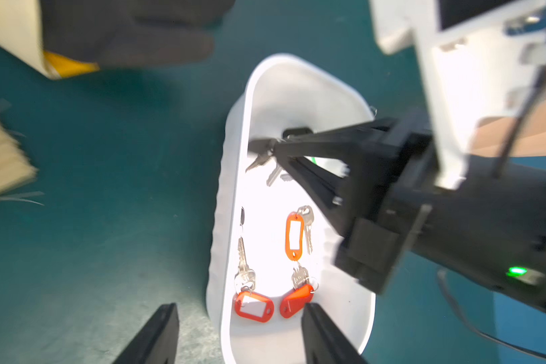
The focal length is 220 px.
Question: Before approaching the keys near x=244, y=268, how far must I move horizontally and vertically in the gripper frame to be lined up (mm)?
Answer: right 4 mm, down 86 mm

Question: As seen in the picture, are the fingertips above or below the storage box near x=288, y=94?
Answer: below

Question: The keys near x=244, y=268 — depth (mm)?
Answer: 219 mm

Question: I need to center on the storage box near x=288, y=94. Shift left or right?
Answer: right

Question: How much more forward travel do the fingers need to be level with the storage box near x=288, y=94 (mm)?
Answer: 151 mm

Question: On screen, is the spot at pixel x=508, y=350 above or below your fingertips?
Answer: below

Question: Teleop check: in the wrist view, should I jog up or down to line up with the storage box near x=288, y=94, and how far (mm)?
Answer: up 57 mm

